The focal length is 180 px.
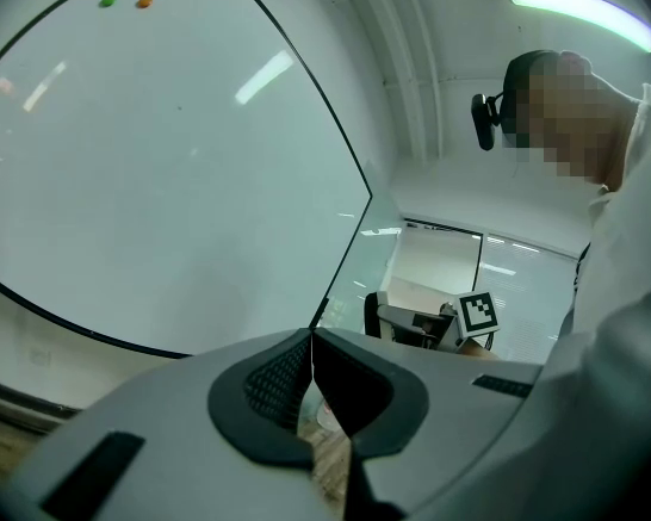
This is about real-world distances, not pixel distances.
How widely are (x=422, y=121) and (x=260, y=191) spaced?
223.7 cm

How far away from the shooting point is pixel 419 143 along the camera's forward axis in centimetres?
194.7

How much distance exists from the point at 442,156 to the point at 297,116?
2561mm

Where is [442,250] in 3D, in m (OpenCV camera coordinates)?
(2.196, -0.143, 3.106)

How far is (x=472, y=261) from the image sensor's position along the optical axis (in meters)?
2.792

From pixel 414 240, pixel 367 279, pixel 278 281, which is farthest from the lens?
pixel 414 240

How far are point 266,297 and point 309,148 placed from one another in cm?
48.0

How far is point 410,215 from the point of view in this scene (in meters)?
2.010

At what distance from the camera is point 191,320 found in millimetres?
348

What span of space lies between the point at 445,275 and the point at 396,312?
336.3 centimetres

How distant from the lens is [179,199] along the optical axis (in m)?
0.268

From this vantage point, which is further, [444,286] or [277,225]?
[444,286]

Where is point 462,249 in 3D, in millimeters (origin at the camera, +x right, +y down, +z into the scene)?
(2505, -150, 2936)

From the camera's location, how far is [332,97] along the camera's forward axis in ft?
3.208

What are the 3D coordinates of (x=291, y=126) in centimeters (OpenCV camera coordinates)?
(-8.9, -37.3, 41.8)

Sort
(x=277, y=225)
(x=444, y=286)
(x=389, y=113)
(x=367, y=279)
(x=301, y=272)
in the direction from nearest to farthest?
(x=277, y=225)
(x=301, y=272)
(x=367, y=279)
(x=389, y=113)
(x=444, y=286)

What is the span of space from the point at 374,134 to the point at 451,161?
4.055ft

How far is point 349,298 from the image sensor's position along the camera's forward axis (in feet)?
4.542

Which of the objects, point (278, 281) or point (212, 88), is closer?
point (212, 88)

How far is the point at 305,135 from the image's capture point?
467 mm

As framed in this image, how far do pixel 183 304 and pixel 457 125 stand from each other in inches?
115.13

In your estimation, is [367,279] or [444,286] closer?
[367,279]

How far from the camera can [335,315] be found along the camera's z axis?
125.8 centimetres
